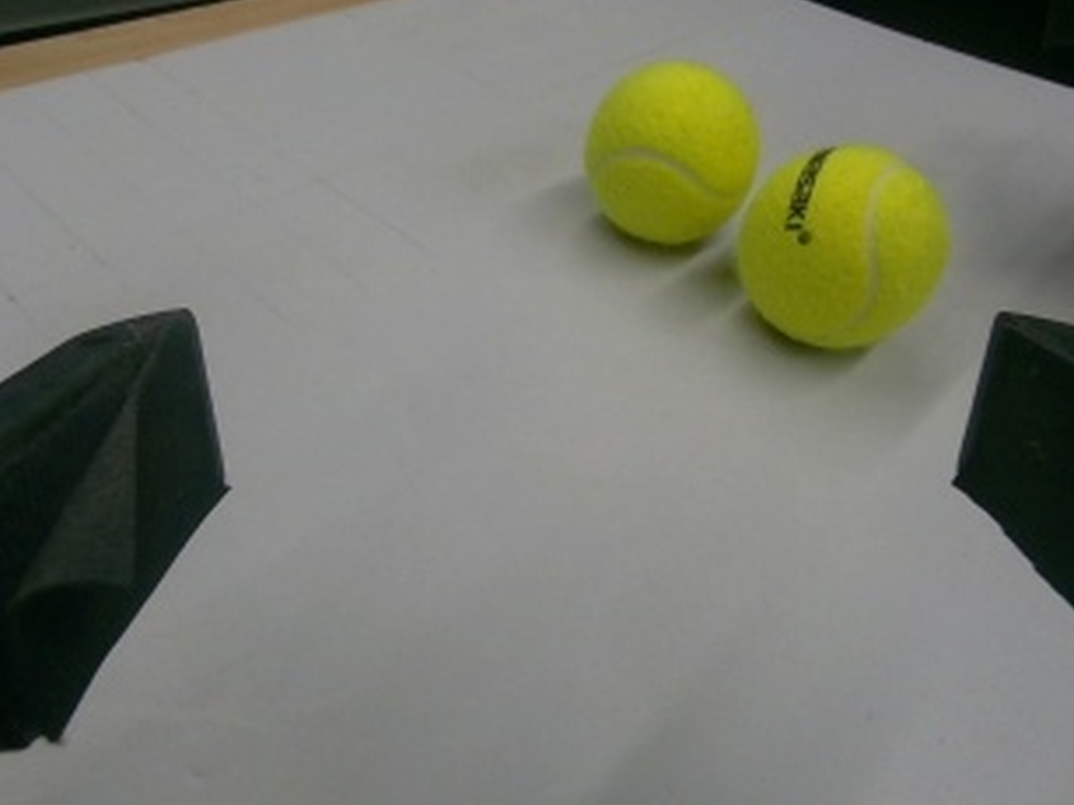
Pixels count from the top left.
<question>What's the distance from my viewpoint to the tennis ball at (x=673, y=131)? I need it in millimeters. No need to be exact. Just the number.</question>
<answer>258</answer>
<question>To pick up the tennis ball at (x=673, y=131), how wide is it across? I need it in millimeters. No need to be exact. Just the number.</question>
<answer>62</answer>
